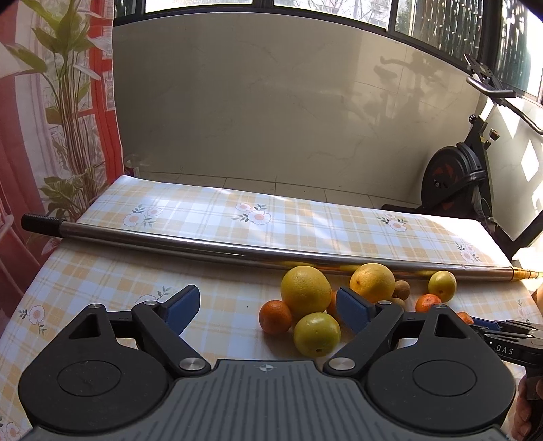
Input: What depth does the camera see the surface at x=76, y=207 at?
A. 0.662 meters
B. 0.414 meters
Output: A.
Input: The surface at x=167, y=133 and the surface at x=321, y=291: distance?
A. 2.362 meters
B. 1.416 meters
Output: B.
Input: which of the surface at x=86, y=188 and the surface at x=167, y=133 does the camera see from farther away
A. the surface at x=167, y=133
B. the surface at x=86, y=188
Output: A.
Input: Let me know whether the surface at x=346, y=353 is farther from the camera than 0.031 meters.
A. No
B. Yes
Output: B.
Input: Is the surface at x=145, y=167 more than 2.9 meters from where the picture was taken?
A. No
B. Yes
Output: A.
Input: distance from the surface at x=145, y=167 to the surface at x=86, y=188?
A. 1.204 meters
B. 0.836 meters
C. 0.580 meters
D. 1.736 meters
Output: B.
